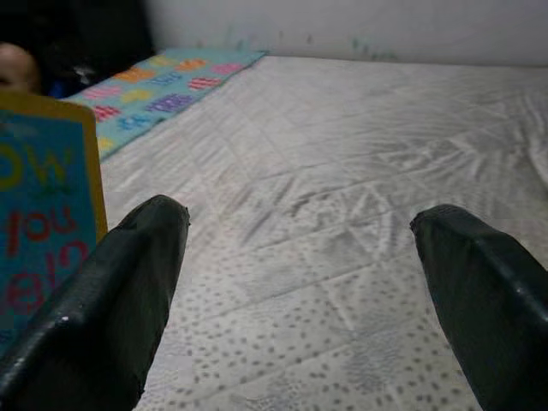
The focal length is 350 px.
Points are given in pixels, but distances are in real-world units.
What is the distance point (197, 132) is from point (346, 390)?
71.4 cm

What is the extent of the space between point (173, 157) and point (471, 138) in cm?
68.2

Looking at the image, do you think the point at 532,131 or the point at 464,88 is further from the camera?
the point at 464,88

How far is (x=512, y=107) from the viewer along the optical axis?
88.0cm

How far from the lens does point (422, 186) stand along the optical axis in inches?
25.93

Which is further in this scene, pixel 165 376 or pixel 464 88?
pixel 464 88

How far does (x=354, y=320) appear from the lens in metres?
0.45

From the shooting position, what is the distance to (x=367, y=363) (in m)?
0.40

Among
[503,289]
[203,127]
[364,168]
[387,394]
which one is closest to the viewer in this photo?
[503,289]

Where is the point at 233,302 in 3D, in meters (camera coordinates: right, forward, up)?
(-0.055, 0.481, -0.136)

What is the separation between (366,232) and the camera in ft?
1.87

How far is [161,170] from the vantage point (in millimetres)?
775

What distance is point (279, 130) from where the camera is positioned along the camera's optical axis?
0.88 metres

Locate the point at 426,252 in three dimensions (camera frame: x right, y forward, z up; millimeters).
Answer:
(42, 97, -14)

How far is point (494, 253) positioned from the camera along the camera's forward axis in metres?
0.07

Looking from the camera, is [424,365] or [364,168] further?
[364,168]

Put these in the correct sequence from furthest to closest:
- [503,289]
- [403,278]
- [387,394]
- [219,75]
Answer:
[219,75]
[403,278]
[387,394]
[503,289]

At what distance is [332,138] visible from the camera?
2.714 feet

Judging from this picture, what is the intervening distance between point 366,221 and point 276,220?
6.01 inches

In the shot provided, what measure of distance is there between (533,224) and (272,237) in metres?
0.42

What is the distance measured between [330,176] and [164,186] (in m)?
0.34

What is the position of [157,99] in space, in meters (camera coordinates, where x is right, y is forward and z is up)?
(-0.371, 1.120, 0.332)

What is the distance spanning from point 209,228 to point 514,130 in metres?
0.72
